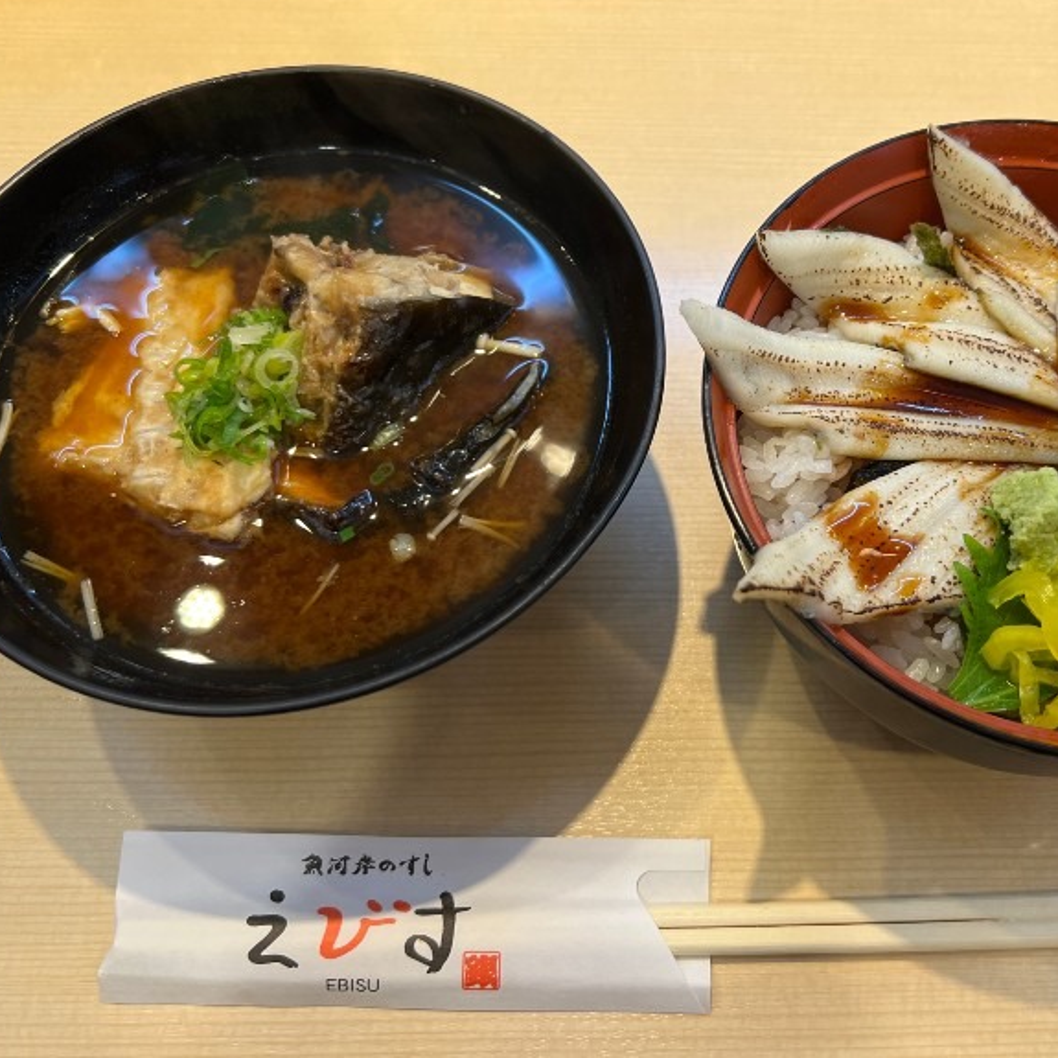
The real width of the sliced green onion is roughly 1.0 in.
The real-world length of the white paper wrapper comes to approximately 4.4 in.
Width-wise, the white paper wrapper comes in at 1.2 in.
